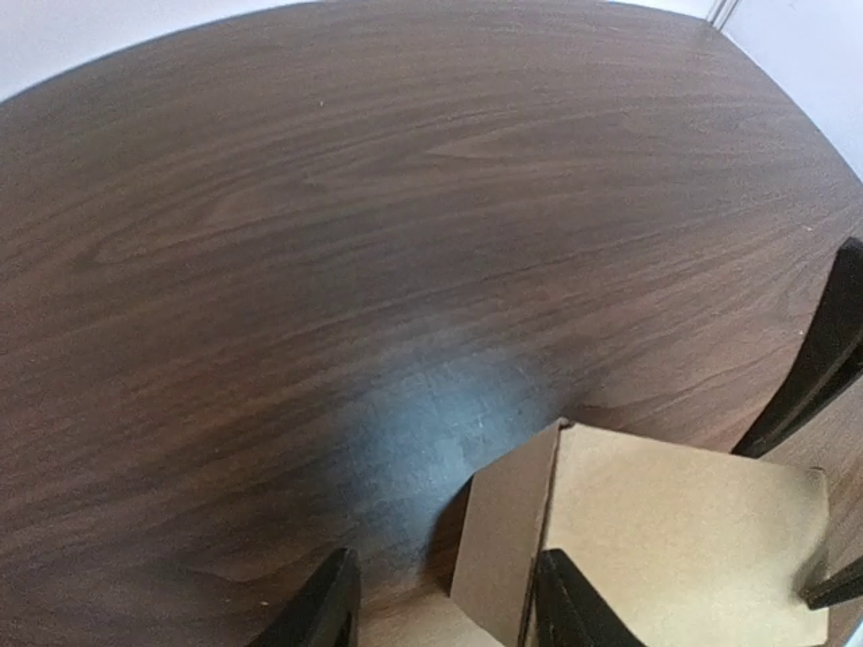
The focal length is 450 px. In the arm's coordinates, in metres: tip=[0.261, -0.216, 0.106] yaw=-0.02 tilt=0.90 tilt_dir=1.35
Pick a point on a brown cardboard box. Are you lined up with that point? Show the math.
Brown cardboard box: pixel (699, 542)
Going straight down, the gripper lands at: (392, 556)
Gap right in the image ≈ 0.064 m
Gap up in the image ≈ 0.002 m
Image right, in the arm's axes = (cos(yaw), sin(yaw)) = (cos(-0.02), sin(-0.02)) = (1.000, -0.020)
Image up, in the arm's axes = (-sin(yaw), cos(yaw)) = (0.020, 1.000)
Move = gap right × image right + gap up × image up = 0.064 × (1.000, -0.020) + 0.002 × (0.020, 1.000) = (0.064, 0.001) m
New position = tip + move = (0.261, -0.216) + (0.064, 0.001) = (0.325, -0.215) m
Distance to move = √(0.064² + 0.001²) = 0.064 m
Lined up (within 0.02 m)? 0.064 ≥ 0.02, so no
